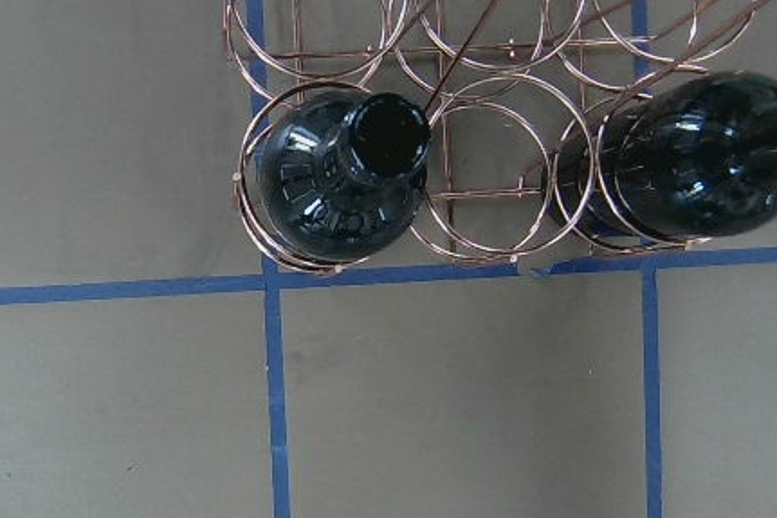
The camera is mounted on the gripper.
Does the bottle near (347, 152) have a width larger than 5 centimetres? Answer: yes
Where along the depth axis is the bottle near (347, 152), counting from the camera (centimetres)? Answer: 25.8
